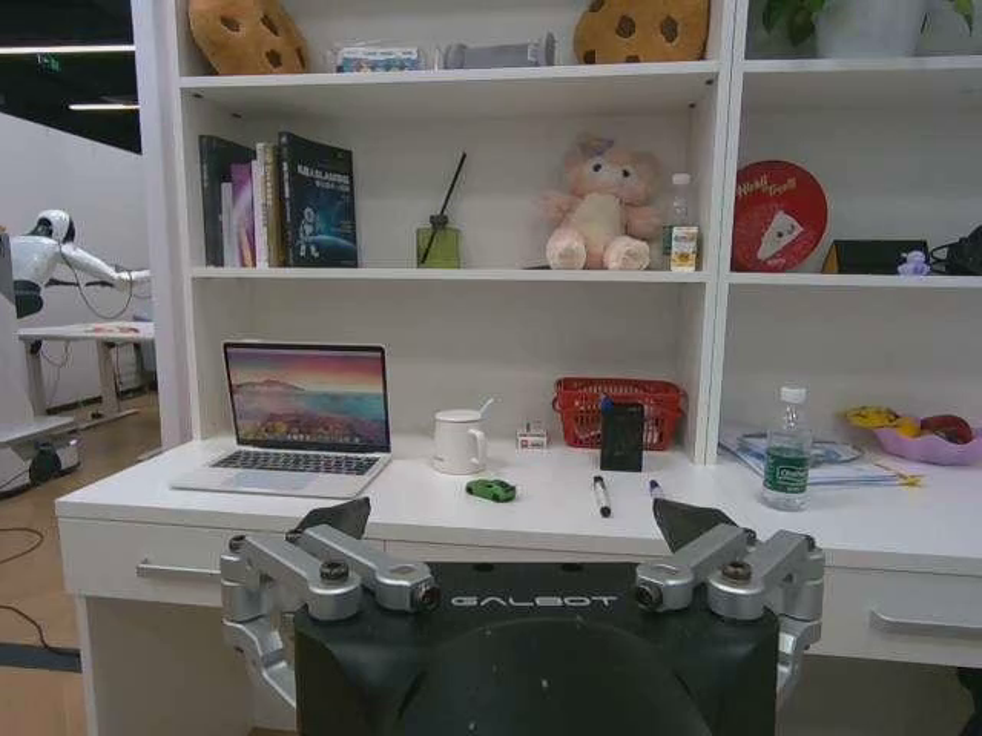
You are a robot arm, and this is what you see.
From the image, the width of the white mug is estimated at 8.9 cm.
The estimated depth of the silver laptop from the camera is 107.9 cm.
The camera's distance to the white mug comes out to 100.7 cm.
